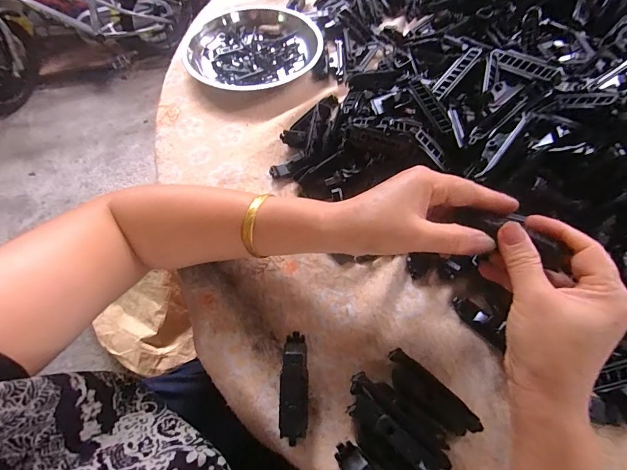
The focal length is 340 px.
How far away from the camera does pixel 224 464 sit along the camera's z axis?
26.6 centimetres

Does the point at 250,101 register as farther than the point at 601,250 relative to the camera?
Yes

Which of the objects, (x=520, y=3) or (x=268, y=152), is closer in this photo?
(x=268, y=152)

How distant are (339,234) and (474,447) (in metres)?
0.194

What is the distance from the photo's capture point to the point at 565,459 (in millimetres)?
186

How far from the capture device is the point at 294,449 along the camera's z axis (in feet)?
0.871

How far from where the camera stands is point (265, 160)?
393 millimetres

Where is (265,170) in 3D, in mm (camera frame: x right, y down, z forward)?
(-54, -73, 384)

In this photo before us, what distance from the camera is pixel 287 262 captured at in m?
0.334

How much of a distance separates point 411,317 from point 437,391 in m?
0.066

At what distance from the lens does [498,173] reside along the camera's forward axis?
28.8 cm

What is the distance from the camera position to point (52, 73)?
60.87 inches

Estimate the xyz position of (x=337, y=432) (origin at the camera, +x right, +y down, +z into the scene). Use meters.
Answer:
(0.019, 0.155, 0.267)

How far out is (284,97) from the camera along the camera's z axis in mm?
441

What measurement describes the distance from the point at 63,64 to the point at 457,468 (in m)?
2.027

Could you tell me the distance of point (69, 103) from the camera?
1505 mm

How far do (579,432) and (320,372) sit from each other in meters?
0.173

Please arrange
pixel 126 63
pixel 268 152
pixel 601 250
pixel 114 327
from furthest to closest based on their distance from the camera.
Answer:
pixel 126 63 > pixel 114 327 > pixel 268 152 > pixel 601 250

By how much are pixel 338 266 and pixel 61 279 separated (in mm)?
219

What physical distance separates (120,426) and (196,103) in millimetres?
365

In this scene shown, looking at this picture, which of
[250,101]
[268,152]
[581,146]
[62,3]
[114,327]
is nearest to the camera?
[581,146]

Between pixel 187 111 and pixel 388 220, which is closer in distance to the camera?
pixel 388 220

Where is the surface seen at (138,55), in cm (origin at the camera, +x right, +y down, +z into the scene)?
(-83.2, -84.9, 161.5)
